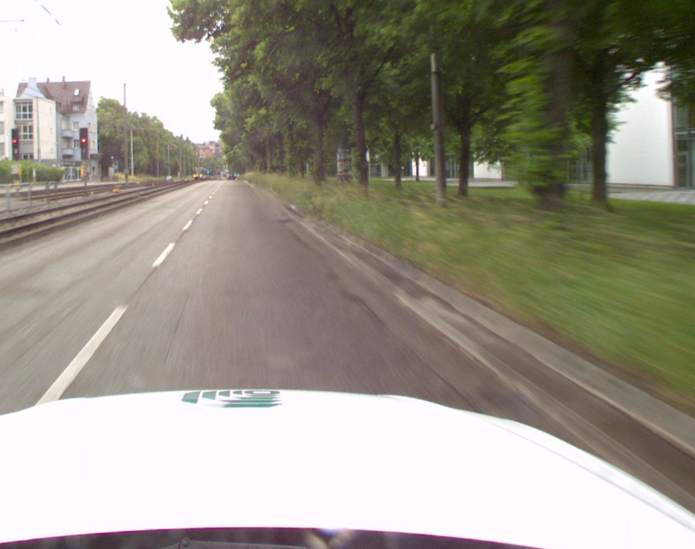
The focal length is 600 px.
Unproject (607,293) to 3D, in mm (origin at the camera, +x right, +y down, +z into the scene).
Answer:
(1672, 77, 4577)

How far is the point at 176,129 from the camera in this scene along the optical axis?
192 ft

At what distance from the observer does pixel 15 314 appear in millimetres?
6139

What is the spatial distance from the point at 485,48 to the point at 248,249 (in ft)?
37.6

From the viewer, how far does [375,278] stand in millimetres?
8691

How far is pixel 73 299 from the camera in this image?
6.92 m

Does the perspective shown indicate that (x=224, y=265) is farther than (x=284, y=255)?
No

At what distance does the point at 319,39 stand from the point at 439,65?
7.35m

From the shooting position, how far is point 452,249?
6.98 meters

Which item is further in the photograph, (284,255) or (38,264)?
(284,255)

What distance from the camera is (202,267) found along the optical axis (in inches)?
371

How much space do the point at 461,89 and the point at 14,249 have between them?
16700mm

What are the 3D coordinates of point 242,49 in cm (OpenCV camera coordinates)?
(-324, -681, 1758)

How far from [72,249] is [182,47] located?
25.6 feet

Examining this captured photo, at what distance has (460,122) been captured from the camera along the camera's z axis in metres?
27.4

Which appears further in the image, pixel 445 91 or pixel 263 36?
pixel 445 91

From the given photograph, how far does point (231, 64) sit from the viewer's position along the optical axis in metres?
18.3

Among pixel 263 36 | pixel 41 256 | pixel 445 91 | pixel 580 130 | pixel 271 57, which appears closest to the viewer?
pixel 41 256

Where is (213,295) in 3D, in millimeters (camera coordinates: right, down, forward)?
(-1695, 271, 7392)

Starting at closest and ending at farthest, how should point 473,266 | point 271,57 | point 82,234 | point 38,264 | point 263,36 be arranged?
point 473,266 < point 38,264 < point 82,234 < point 263,36 < point 271,57

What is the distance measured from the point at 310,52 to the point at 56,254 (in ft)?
39.6

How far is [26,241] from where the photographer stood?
37.8 ft

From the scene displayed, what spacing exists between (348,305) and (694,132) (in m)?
44.3
